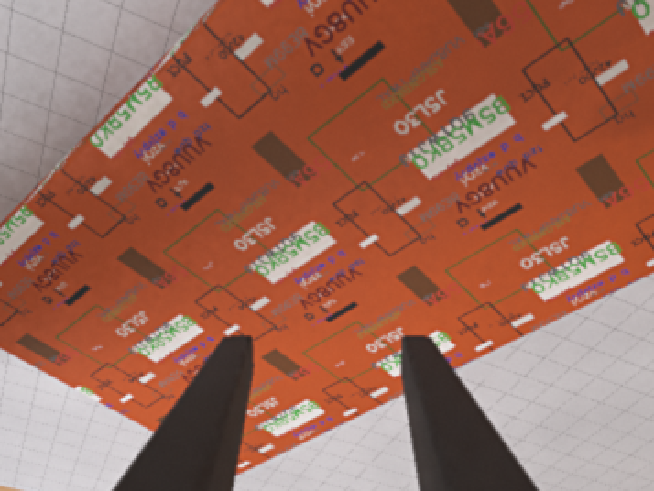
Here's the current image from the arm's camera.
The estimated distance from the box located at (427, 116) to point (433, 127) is 0.003 m.
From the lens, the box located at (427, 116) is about 0.117 m away.
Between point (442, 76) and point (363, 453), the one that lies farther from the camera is point (363, 453).
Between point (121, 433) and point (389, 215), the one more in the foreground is point (389, 215).
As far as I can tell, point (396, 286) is 0.150 m from the camera.
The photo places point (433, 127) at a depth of 0.119 m.
